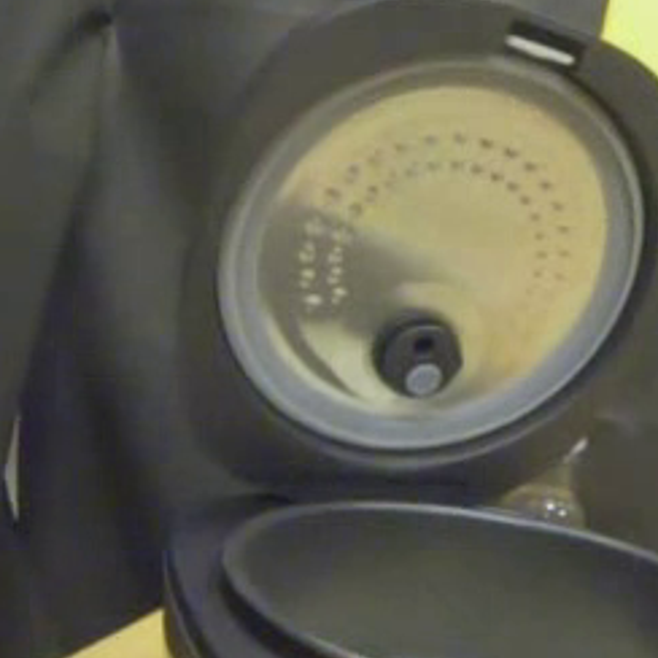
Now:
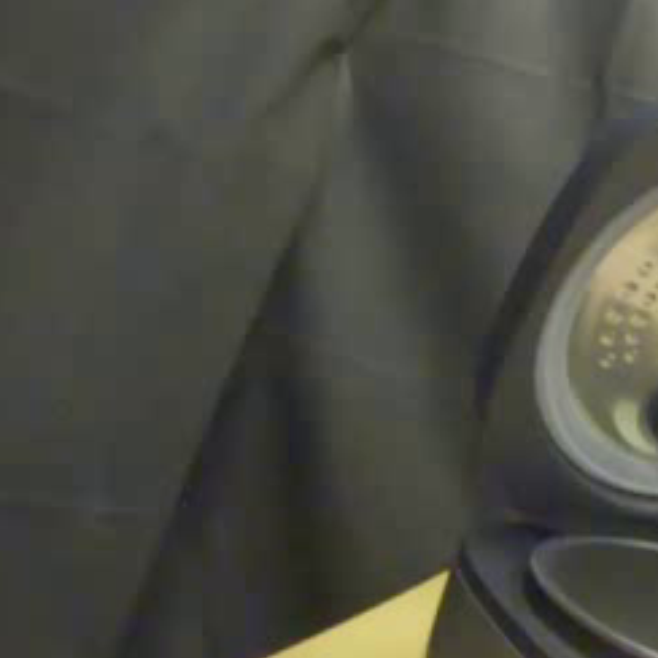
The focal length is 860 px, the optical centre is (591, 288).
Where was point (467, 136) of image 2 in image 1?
[239, 92]
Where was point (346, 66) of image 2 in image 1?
[113, 37]
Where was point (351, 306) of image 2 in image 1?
[142, 282]
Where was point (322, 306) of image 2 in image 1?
[113, 286]
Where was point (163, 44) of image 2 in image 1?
out of view
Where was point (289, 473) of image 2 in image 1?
[110, 463]
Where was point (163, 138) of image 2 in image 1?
out of view
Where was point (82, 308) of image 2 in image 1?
out of view
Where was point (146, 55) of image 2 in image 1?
out of view
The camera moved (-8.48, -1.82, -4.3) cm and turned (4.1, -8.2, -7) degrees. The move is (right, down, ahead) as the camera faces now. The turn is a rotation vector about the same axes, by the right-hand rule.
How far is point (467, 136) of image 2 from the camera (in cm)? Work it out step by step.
In image 1: (239, 92)
Lens distortion: too large to triangulate
Depth by eye ~ 95.6 cm
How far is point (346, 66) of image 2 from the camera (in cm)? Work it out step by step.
In image 1: (113, 37)
Lens distortion: too large to triangulate
Depth by eye ~ 95.8 cm
